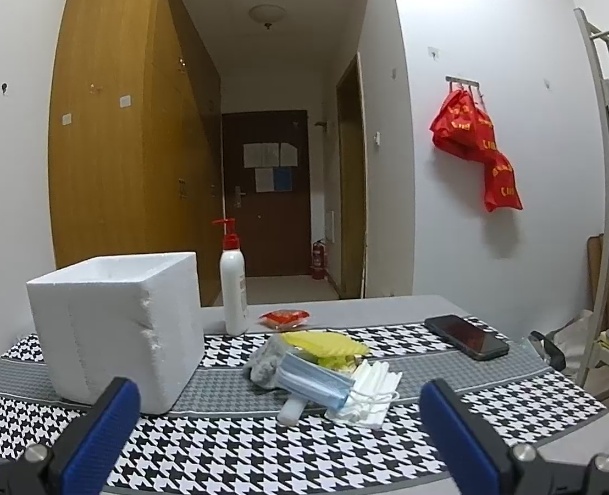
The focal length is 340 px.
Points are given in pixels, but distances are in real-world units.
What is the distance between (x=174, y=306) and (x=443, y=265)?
1432 millimetres

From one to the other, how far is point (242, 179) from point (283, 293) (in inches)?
58.89

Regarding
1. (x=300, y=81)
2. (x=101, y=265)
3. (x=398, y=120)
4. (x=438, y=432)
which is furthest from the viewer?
(x=300, y=81)

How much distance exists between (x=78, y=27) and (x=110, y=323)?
1.971 meters

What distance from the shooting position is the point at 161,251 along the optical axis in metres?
1.715

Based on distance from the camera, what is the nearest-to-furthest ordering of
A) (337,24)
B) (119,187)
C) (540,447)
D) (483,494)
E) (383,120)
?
(483,494) → (540,447) → (119,187) → (383,120) → (337,24)

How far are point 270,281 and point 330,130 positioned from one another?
1868 mm

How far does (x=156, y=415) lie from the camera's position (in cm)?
32.0

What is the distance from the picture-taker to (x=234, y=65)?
3.496 m

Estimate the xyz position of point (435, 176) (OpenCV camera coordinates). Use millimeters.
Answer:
(611, -340, 1474)

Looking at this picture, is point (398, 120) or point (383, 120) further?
point (383, 120)

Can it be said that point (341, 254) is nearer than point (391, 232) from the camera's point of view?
No

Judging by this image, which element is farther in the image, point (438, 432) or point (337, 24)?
point (337, 24)

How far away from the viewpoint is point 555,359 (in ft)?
4.120

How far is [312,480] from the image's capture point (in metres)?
0.237

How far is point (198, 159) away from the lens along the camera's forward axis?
2700mm

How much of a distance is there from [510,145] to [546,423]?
164.2 cm

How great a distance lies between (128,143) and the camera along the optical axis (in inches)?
56.09

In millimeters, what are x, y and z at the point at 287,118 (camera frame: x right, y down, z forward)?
(-183, -1585, 3913)

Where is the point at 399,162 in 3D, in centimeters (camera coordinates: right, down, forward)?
(49.1, -44.0, 165.1)

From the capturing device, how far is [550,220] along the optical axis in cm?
156.8

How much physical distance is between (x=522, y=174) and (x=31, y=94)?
8.444ft

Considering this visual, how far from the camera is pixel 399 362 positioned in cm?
45.0
